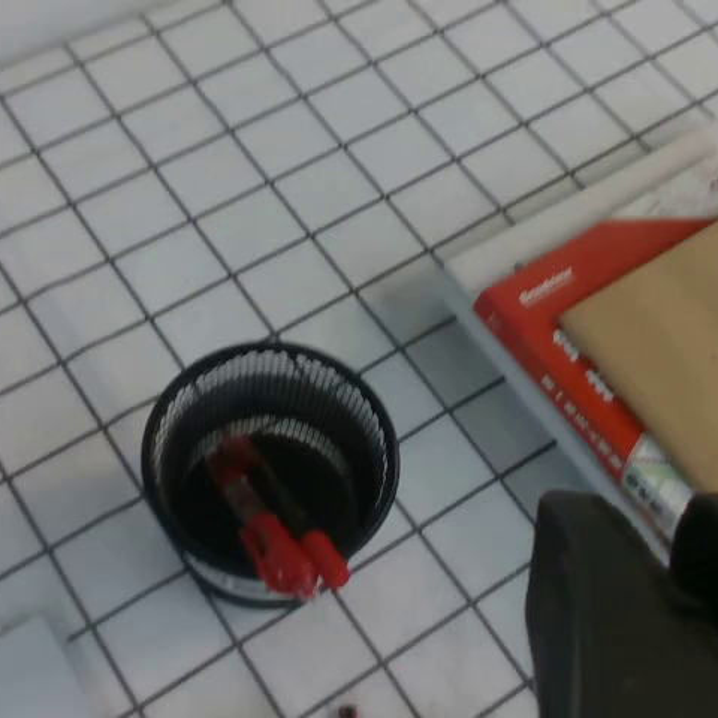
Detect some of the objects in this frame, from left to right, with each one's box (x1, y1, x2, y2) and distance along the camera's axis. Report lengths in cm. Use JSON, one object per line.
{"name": "black mesh pen holder", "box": [142, 344, 399, 606], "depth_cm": 37.9}
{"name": "red marker", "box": [206, 438, 319, 598], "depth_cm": 28.8}
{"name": "red marker", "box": [230, 438, 350, 589], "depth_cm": 28.3}
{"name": "red and white book", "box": [474, 218, 714, 491], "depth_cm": 40.1}

